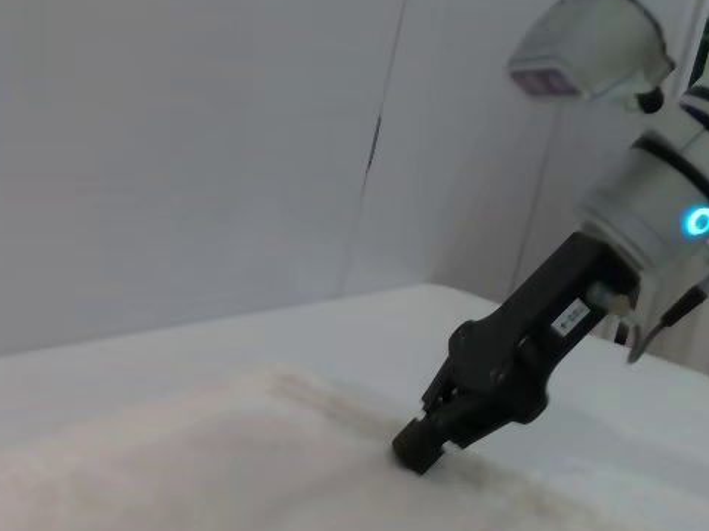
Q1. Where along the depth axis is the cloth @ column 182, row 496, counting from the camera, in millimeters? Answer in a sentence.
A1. The depth of the cloth @ column 182, row 496 is 403 millimetres.

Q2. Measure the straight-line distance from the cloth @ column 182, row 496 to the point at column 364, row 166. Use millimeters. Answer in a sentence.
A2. The distance of the cloth @ column 182, row 496 from the point at column 364, row 166 is about 412 millimetres.

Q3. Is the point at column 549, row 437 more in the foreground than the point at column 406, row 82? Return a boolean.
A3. True

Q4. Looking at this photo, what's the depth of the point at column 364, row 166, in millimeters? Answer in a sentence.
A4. The picture puts the point at column 364, row 166 at a depth of 760 millimetres.

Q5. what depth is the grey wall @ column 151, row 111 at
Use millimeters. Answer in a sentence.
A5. The camera's distance to the grey wall @ column 151, row 111 comes out to 537 millimetres.

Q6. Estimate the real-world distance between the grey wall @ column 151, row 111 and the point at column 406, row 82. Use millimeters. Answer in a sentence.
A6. In the real scene, the grey wall @ column 151, row 111 and the point at column 406, row 82 are separated by 289 millimetres, point to point.

